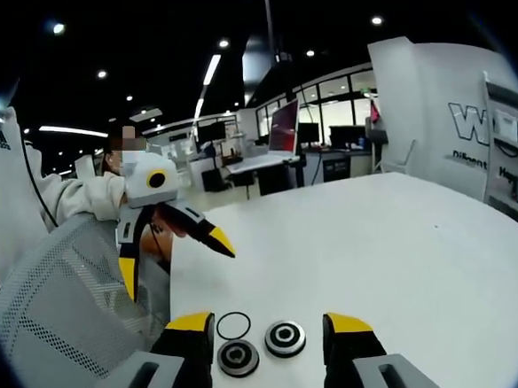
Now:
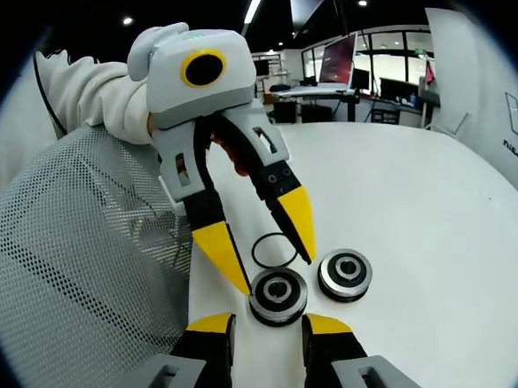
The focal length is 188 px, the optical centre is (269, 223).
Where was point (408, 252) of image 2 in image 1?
[342, 309]
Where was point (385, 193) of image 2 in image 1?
[323, 261]
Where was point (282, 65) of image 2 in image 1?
[238, 127]
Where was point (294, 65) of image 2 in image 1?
[249, 125]
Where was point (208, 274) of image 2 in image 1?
hidden
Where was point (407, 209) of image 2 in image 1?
[344, 271]
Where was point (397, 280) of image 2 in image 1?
hidden
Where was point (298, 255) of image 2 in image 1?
[250, 329]
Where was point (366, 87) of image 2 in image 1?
[317, 139]
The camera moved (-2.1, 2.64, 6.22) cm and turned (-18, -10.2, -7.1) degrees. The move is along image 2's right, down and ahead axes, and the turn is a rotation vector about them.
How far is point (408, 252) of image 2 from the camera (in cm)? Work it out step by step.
In image 1: (342, 309)
Lens distortion: too large to triangulate
Depth by eye ≈ 15.2 cm
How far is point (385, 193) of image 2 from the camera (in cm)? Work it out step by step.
In image 1: (323, 261)
Lens distortion: too large to triangulate
Depth by eye ≈ 22.4 cm
